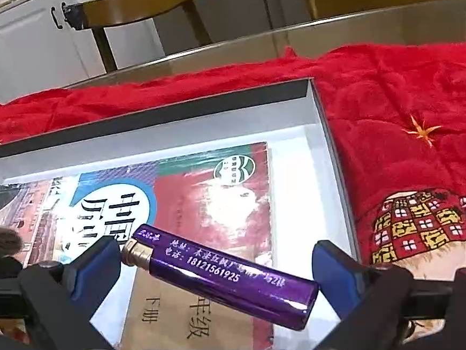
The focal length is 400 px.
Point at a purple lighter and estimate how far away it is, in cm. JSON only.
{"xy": [230, 280], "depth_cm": 13.0}
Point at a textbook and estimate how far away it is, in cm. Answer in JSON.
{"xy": [220, 194], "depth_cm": 27.2}
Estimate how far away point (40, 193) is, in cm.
32.9
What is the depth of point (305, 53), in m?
0.441
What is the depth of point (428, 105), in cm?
28.2
